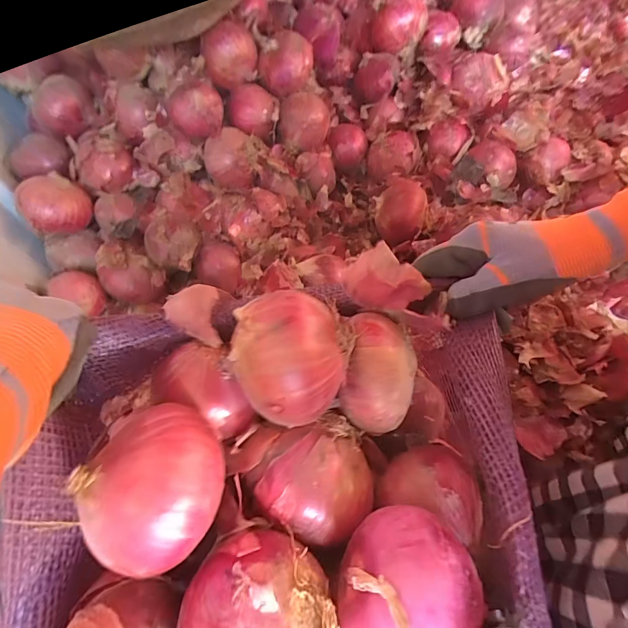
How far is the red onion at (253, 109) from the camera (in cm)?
56.2
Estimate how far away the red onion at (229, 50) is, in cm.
52.3
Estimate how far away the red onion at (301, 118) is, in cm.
58.2
